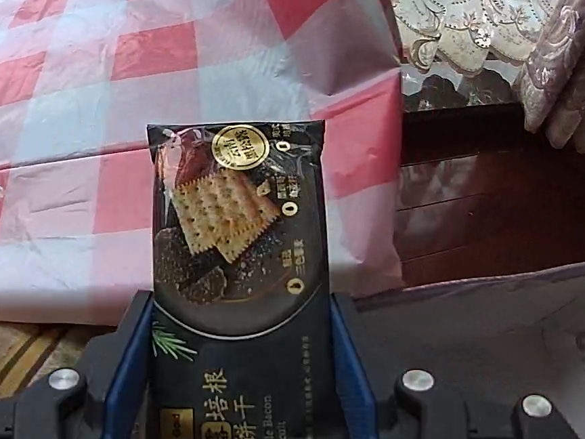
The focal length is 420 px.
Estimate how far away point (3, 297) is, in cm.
16.9
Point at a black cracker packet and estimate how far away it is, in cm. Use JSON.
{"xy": [245, 425], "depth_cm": 9.8}
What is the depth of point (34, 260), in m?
0.181
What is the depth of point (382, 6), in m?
0.215
